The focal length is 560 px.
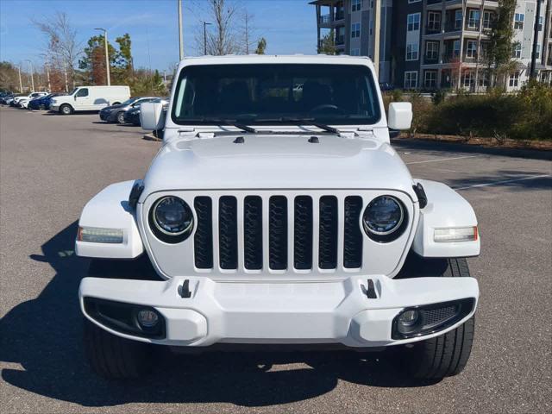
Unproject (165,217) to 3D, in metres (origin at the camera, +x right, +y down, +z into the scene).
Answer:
(-0.59, 0.06, 2.97)

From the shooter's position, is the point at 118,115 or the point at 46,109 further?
the point at 46,109

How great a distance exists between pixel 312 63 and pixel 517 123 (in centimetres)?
1549

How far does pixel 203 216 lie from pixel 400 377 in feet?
5.63

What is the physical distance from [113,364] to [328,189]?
5.40 feet

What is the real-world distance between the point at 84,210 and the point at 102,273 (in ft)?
1.22

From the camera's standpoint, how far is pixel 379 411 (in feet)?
10.6

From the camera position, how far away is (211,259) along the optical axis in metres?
2.96

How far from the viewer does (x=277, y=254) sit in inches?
117

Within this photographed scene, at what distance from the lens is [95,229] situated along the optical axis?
3064 millimetres

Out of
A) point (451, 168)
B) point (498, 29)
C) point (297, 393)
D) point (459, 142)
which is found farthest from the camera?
point (498, 29)

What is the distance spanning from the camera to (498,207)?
28.6 feet

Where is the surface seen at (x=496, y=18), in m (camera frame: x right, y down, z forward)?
(12.13, -10.38, 30.86)

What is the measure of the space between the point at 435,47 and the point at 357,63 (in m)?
58.9

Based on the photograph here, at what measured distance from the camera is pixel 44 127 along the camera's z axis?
28.8 m

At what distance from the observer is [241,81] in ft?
14.6

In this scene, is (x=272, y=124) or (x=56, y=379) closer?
(x=56, y=379)

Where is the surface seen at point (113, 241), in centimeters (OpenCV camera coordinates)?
(-88, 18, 302)

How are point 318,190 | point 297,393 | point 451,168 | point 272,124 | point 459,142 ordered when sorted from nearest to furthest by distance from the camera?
1. point 318,190
2. point 297,393
3. point 272,124
4. point 451,168
5. point 459,142

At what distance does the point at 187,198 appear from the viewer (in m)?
2.88

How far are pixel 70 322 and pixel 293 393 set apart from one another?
203cm

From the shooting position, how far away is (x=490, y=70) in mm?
31594

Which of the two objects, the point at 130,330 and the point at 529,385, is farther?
the point at 529,385
